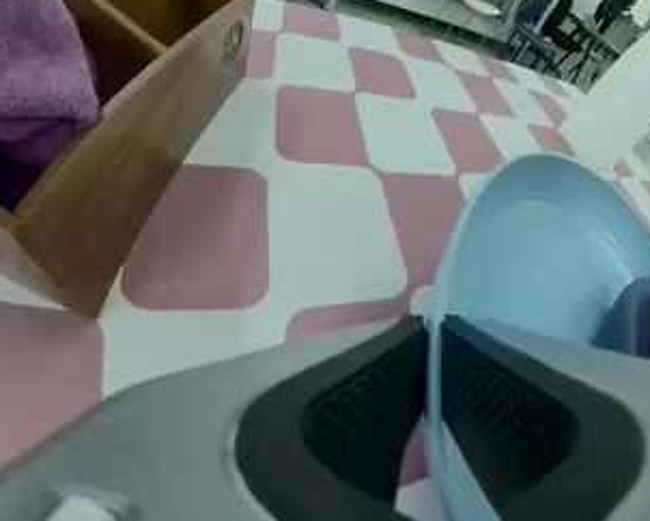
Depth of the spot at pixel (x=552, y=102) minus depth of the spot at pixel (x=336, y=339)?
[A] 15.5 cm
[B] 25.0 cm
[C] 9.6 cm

B

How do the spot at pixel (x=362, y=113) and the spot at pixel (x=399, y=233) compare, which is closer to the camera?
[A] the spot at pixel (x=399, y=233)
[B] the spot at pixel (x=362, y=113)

A

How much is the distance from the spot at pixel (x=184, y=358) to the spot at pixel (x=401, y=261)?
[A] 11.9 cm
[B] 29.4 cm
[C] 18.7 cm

A

